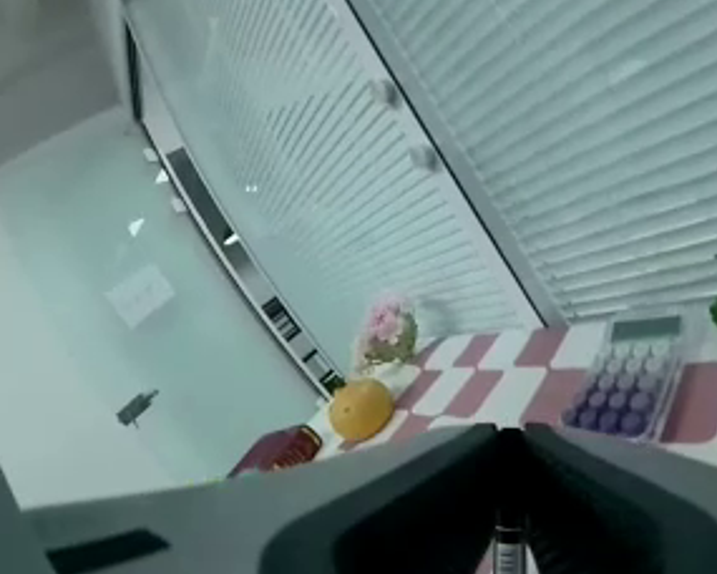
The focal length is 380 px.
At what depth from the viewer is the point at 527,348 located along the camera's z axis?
454 mm

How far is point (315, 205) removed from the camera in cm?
85.2

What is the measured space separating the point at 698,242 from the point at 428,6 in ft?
1.306

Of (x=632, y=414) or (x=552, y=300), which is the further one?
(x=552, y=300)

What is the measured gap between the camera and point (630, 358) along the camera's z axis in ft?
0.877

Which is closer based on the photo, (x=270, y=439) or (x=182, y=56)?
(x=270, y=439)

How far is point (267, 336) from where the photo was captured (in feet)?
7.424

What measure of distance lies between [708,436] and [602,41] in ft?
1.116

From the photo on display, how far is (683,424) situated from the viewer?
0.203m

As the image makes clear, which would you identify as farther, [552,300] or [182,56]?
[182,56]

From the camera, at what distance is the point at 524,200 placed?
0.419 metres

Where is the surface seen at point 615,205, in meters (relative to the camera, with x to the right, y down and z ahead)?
(0.260, -0.084, 0.324)

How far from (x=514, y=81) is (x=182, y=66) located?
1122mm

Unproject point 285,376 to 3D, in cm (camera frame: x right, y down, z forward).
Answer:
(-41.7, 49.5, 225.4)

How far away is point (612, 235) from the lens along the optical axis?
0.346 metres

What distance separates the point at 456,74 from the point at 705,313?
0.380 meters

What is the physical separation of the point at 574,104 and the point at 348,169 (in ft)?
1.434

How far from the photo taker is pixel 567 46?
0.269 m

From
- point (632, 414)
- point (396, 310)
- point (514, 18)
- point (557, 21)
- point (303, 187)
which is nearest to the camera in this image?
point (632, 414)

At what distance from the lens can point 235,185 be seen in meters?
1.211

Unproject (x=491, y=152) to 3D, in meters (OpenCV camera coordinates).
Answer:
(0.151, -0.162, 0.416)

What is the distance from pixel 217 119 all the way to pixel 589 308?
3.472 ft

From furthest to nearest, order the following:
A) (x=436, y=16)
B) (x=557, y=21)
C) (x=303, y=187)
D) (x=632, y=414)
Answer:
(x=303, y=187), (x=436, y=16), (x=557, y=21), (x=632, y=414)
